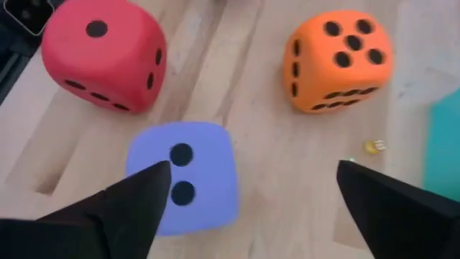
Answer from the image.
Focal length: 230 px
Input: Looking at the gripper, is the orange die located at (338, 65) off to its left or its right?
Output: Right.
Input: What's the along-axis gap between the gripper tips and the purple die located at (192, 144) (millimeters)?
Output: Around 55 millimeters.
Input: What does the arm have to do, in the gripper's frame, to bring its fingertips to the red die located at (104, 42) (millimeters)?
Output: Left: 110 millimeters, then up: 57 millimeters, then forward: 97 millimeters.
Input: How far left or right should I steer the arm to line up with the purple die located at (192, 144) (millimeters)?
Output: Left: 39 millimeters.
